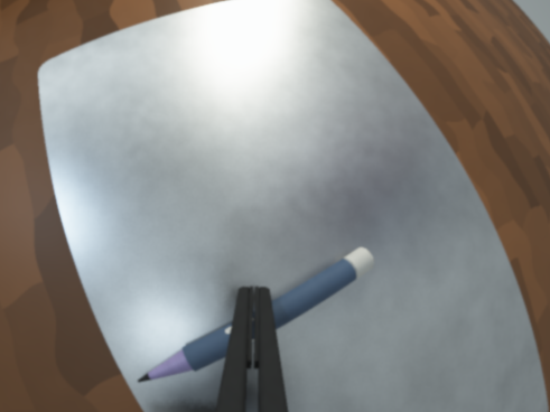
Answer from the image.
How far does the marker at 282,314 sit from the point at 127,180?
4.0 in
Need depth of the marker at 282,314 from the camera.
4.9 in
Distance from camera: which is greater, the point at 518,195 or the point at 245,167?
The point at 518,195
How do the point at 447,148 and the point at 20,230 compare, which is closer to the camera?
The point at 20,230
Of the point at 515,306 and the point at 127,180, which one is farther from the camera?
The point at 515,306
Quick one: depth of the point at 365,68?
7.9 in
